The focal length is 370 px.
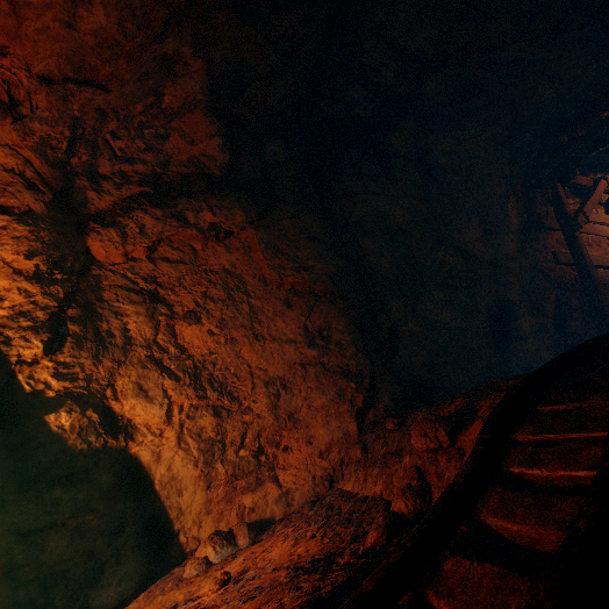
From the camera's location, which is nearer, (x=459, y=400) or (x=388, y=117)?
(x=459, y=400)

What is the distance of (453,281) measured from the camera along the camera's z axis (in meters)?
5.72

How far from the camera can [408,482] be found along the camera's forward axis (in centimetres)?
255

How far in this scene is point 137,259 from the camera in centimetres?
413

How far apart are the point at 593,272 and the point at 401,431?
16.8 ft

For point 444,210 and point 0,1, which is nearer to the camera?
point 0,1

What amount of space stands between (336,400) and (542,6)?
17.3ft

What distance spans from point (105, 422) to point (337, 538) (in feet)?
7.90

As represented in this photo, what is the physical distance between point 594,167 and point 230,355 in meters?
8.31

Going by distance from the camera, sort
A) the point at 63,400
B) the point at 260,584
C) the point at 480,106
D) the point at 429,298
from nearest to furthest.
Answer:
the point at 260,584 → the point at 63,400 → the point at 429,298 → the point at 480,106

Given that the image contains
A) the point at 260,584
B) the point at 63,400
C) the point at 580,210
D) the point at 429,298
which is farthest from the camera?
the point at 580,210

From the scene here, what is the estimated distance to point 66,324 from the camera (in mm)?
3639

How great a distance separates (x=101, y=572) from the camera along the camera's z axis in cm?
344

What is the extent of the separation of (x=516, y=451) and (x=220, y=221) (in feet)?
12.2

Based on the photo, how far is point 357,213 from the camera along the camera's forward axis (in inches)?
212

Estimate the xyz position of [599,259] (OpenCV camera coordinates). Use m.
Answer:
(5.38, -0.83, 6.43)

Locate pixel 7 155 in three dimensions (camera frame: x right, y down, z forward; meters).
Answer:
(-2.60, -1.33, 3.38)

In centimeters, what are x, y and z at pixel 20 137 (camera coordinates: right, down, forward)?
(-253, -150, 343)

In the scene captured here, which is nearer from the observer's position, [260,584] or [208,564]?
[260,584]

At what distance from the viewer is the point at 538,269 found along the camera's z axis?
634 centimetres

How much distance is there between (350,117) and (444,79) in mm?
1469

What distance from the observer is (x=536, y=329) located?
610 cm

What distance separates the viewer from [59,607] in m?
3.25
